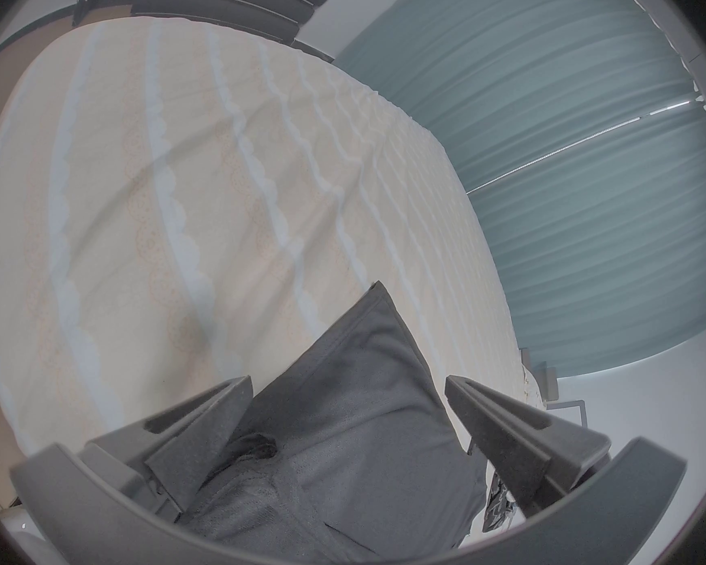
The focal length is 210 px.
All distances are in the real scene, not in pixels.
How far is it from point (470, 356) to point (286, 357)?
40.9 centimetres

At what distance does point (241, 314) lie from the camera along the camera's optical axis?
0.409 ft

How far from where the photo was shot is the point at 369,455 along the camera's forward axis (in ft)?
0.528

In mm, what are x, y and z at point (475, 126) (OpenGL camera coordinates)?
(818, 1020, -1070)

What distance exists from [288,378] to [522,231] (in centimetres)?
161.9

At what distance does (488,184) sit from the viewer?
3.873 feet

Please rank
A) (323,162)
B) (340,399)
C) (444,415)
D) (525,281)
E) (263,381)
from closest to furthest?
(263,381) → (340,399) → (323,162) → (444,415) → (525,281)

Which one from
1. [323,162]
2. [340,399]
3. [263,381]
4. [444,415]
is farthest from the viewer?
[444,415]

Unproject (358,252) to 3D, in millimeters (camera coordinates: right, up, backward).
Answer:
(6, 32, -227)

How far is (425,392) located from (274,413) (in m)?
0.195

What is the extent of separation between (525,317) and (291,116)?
1.869 metres

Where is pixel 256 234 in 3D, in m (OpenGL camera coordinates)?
(-0.072, 0.035, -0.146)

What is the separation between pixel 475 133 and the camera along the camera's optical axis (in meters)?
1.090

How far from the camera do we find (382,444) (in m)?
0.175

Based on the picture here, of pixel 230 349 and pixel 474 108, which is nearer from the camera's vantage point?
pixel 230 349

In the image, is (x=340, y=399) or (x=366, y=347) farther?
(x=366, y=347)

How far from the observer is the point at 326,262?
19.1cm

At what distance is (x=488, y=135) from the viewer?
1051 millimetres

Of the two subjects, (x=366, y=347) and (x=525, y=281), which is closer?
(x=366, y=347)

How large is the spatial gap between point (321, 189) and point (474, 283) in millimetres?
543

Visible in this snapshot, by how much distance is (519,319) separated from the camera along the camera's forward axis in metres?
1.384

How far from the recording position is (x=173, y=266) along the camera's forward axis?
0.331ft

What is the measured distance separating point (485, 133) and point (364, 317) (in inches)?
61.88
